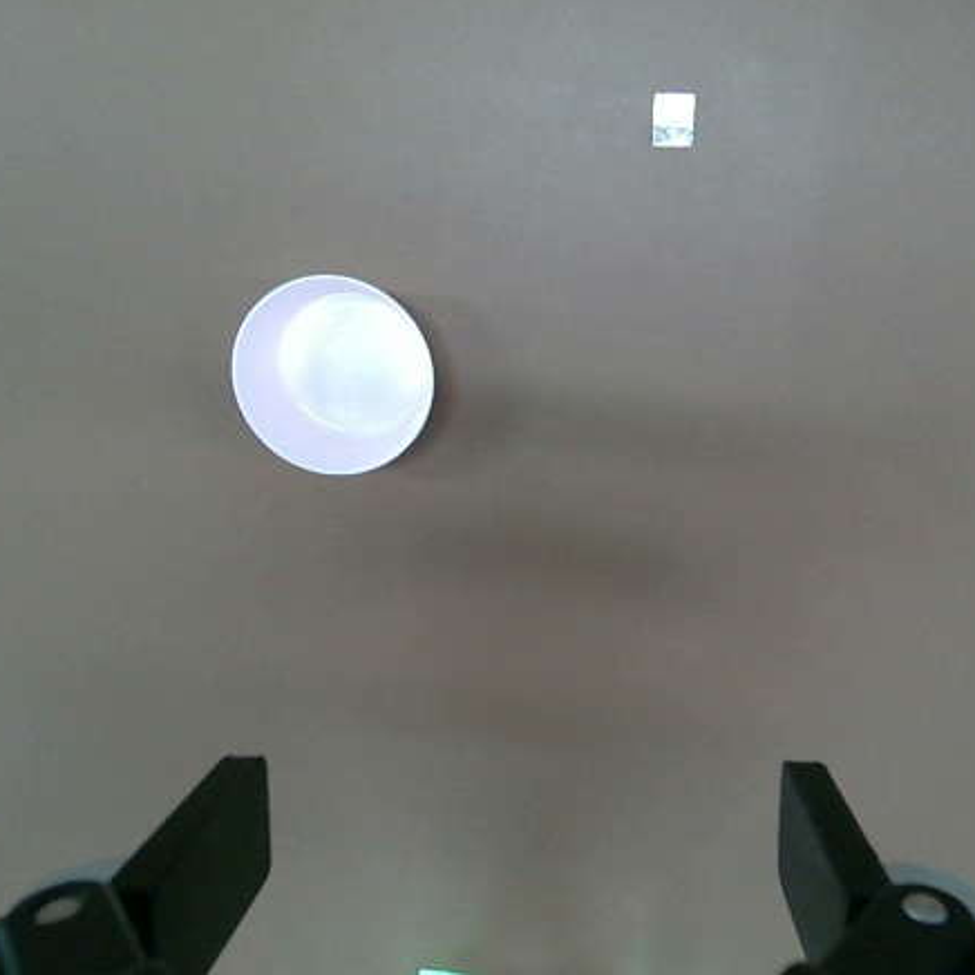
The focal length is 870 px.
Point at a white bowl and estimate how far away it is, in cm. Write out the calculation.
Pixel: (332, 365)
Opposite edges: (233, 374), (432, 374)
Span in the image = 432 − 233 = 199 px
Physical span ≈ 12.2 cm
Distance = focal length × physical span ÷ span in the image = 870 × 12.2 ÷ 199 = 53.3 cm
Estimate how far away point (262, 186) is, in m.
0.528
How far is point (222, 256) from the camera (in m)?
0.540
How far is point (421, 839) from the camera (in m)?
0.658
